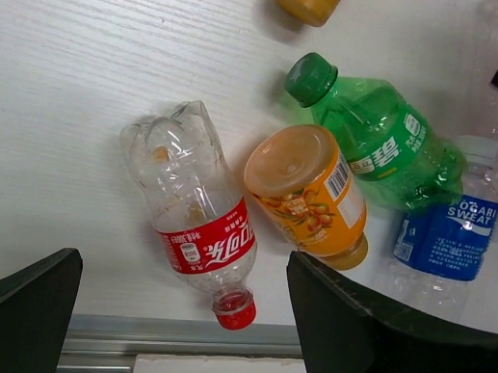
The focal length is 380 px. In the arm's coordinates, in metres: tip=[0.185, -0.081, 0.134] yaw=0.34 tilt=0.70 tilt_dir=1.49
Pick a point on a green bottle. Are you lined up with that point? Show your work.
Green bottle: pixel (411, 169)
Where the gripper would land if lowered straight down: (131, 197)
Error right in the image ≈ 0.189 m
Error up in the image ≈ 0.019 m
Image right, in the arm's axes = (cos(yaw), sin(yaw)) = (cos(0.34), sin(0.34)) = (0.943, 0.333)
Image up, in the arm's axes = (-sin(yaw), cos(yaw)) = (-0.333, 0.943)
Move = error right × image right + error up × image up = 0.189 × (0.943, 0.333) + 0.019 × (-0.333, 0.943) = (0.172, 0.081) m
Goal = tip + move = (0.185, -0.081) + (0.172, 0.081) = (0.357, 0.000) m
Distance to move = √(0.172² + 0.081²) = 0.190 m
Lined up (within 0.02 m)? 0.190 ≥ 0.02, so no
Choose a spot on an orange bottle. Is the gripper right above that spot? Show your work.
Orange bottle: pixel (298, 175)
Where the gripper would land if lowered straight down: (131, 197)
Error right in the image ≈ 0.093 m
Error up in the image ≈ 0.019 m
Image right, in the arm's axes = (cos(yaw), sin(yaw)) = (cos(0.34), sin(0.34)) = (0.943, 0.333)
Image up, in the arm's axes = (-sin(yaw), cos(yaw)) = (-0.333, 0.943)
Move = error right × image right + error up × image up = 0.093 × (0.943, 0.333) + 0.019 × (-0.333, 0.943) = (0.081, 0.049) m
Goal = tip + move = (0.185, -0.081) + (0.081, 0.049) = (0.266, -0.032) m
Distance to move = √(0.081² + 0.049²) = 0.095 m
Lined up (within 0.02 m)? 0.095 ≥ 0.02, so no
